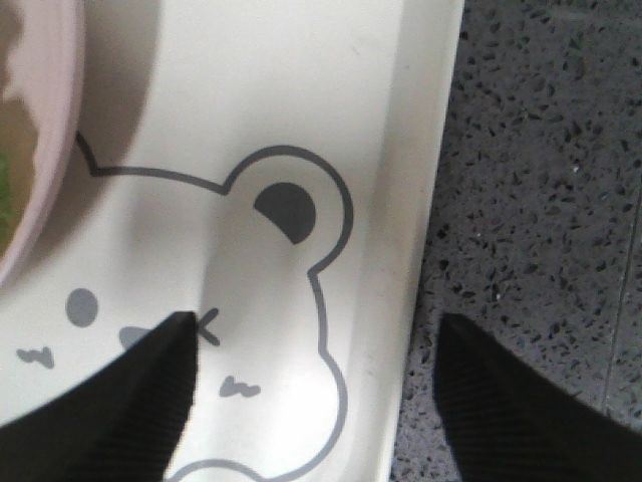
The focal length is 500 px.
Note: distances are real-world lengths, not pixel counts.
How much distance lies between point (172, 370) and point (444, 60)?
0.321 feet

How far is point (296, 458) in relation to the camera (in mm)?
135

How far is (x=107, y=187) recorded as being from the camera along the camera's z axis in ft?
0.44

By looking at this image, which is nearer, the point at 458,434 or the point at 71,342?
the point at 458,434

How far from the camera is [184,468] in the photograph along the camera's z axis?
0.451ft

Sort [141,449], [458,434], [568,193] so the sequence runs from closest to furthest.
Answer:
[141,449], [458,434], [568,193]

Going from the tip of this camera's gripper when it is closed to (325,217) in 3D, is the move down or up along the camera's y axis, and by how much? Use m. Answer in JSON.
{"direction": "up", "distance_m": 0.032}

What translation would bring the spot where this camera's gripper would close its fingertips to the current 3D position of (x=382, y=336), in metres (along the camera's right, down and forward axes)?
(0.016, 0.000, 0.012)

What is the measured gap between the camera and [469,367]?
0.321ft

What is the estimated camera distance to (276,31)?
131 millimetres

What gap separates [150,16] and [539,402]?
126mm

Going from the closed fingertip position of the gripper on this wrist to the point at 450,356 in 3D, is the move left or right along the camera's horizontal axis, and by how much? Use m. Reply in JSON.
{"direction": "right", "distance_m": 0.028}

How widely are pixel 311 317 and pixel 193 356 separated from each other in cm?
3.5

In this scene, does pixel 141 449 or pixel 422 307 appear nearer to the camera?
pixel 141 449

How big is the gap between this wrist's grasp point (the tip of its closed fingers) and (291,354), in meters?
0.02

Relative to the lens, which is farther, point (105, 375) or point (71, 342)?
point (71, 342)

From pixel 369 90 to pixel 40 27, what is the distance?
8.5 cm

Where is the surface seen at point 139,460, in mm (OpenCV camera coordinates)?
(-30, 39, 82)

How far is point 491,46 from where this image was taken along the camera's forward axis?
0.13m

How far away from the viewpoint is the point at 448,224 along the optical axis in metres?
0.13

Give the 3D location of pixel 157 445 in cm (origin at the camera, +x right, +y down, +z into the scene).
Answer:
(-2.9, 4.0, 9.1)

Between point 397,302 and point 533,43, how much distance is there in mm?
76

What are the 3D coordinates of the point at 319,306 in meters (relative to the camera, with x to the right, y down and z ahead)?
(0.000, 0.022, 0.133)

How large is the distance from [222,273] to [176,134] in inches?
1.55

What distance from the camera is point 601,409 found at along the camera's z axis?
0.13 metres

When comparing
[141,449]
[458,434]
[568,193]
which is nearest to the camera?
[141,449]

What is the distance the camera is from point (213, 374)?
136mm
